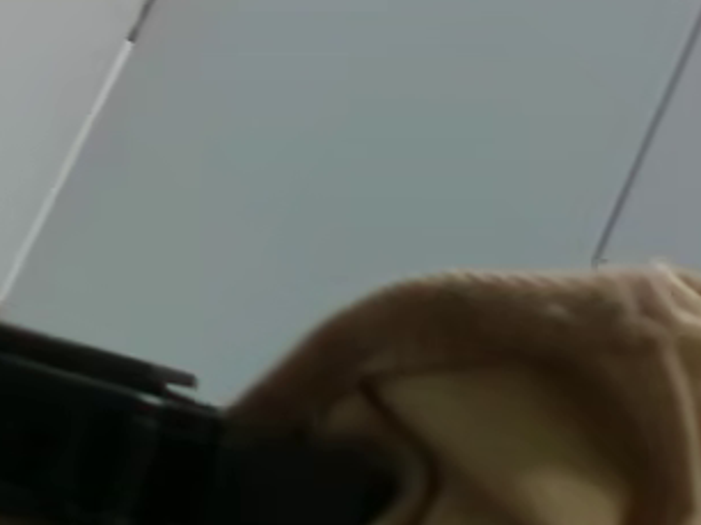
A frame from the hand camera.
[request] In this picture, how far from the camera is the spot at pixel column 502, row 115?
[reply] 732 mm
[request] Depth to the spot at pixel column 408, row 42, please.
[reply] 795 mm
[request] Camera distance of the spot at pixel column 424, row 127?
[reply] 759 mm
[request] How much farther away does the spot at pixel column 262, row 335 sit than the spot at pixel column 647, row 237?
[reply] 109 mm
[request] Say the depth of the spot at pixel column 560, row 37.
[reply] 734 mm
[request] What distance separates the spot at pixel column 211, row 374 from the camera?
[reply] 766 mm
